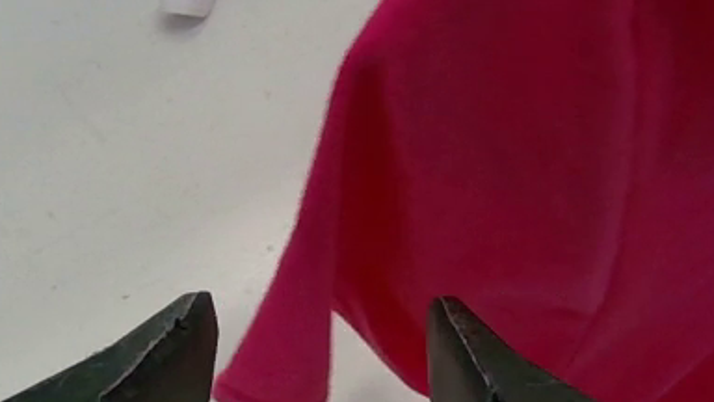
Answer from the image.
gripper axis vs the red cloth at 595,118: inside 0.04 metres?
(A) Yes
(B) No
B

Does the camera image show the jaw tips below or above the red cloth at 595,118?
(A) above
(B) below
B

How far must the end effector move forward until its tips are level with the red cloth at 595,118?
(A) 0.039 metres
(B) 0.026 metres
B

